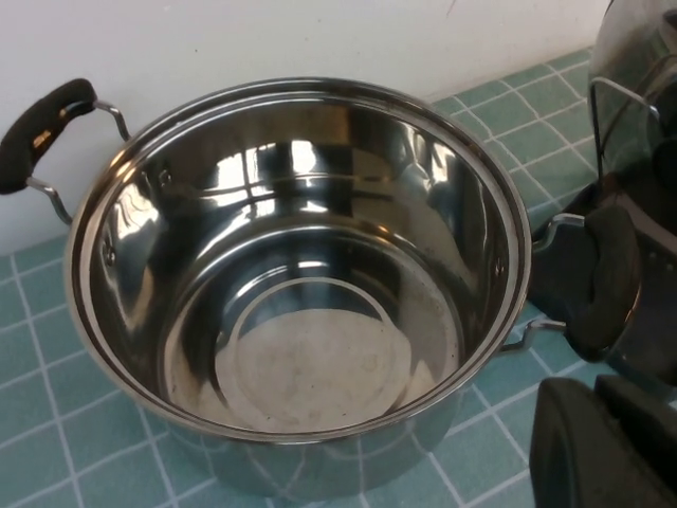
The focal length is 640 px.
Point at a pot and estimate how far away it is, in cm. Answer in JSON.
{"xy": [321, 214], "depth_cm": 47.0}
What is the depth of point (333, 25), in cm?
48.5
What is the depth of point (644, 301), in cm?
46.6
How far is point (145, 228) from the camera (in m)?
0.39
